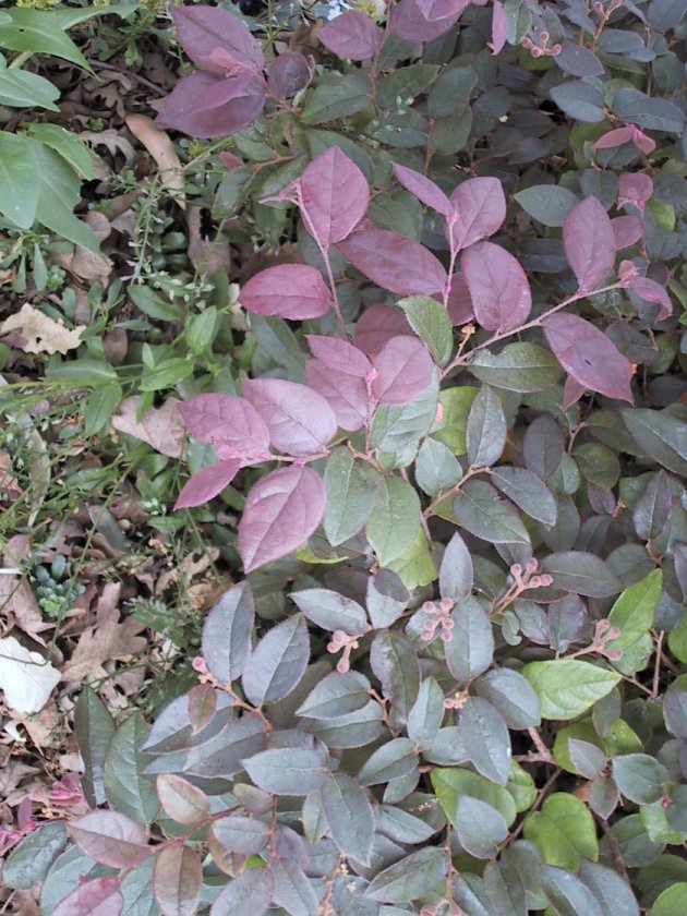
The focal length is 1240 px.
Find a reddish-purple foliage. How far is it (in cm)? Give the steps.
Pixel: (287, 292)
Edges: (241, 291), (330, 293)
Apparent span = sqrt((330 - 241)^2 + (293 - 291)^2) = 89 px
Real span: about 3.6 cm
Depth = focal length * real span / apparent span = 1240 * 3.6 / 89 = 50.2 cm
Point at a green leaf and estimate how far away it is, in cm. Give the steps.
Pixel: (94, 742)
Edges: (91, 687), (96, 806)
Apparent span = sqrt((96 - 91)^2 + (806 - 687)^2) = 119 px
Real span: about 5.0 cm
Depth = focal length * real span / apparent span = 1240 * 5.0 / 119 = 52.1 cm
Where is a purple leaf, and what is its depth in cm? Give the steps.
Pixel: (394, 262)
Edges: (339, 242), (445, 282)
Apparent span = sqrt((445 - 339)^2 + (282 - 242)^2) = 113 px
Real span: about 4.6 cm
Depth = focal length * real span / apparent span = 1240 * 4.6 / 113 = 50.5 cm
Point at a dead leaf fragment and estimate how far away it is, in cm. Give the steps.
Pixel: (159, 154)
Edges: (137, 115), (185, 207)
Apparent span = sqrt((185 - 137)^2 + (207 - 115)^2) = 104 px
Real span: about 6.5 cm
Depth = focal length * real span / apparent span = 1240 * 6.5 / 104 = 77.5 cm
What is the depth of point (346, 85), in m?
0.57
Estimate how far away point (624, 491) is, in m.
0.57
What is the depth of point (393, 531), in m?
0.48
